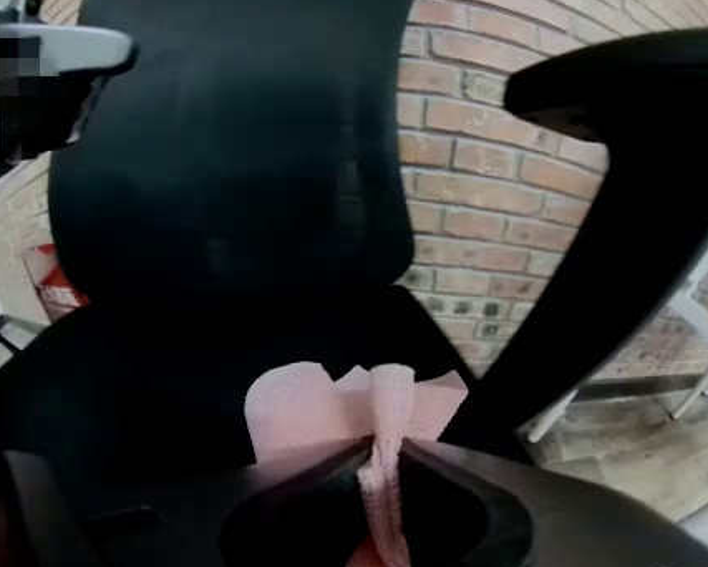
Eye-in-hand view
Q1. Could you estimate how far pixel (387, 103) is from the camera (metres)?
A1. 0.231 m

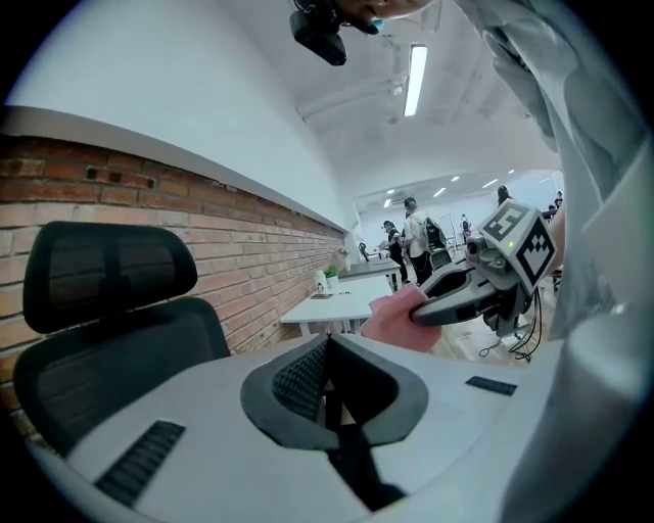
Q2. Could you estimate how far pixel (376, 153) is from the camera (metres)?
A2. 3.121 m

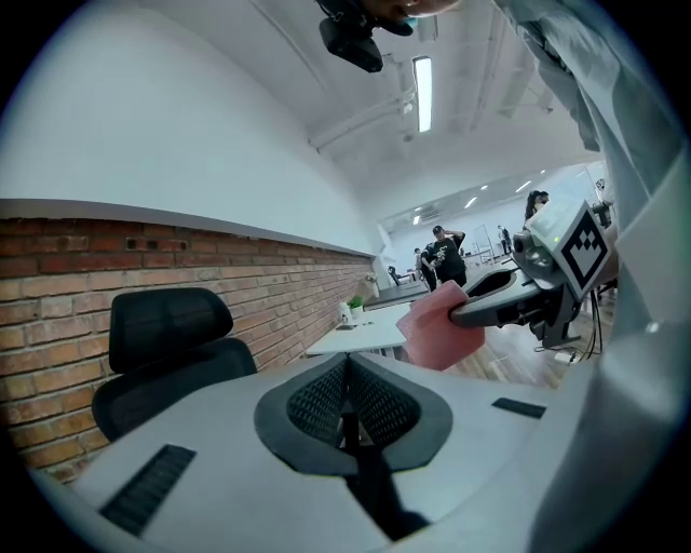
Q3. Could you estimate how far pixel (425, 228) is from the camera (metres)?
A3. 4.419 m

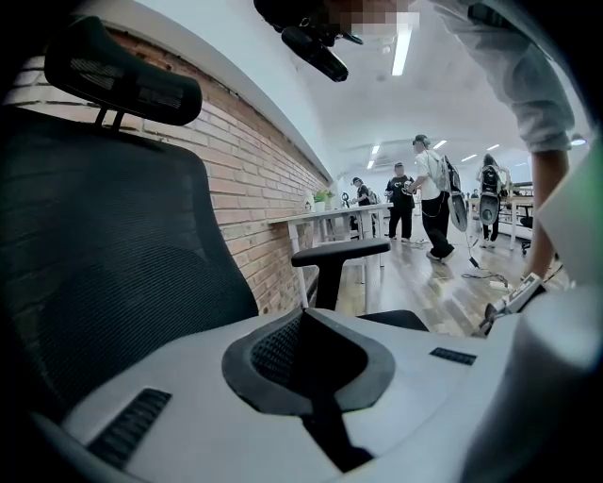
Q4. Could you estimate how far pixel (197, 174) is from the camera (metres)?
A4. 0.328 m

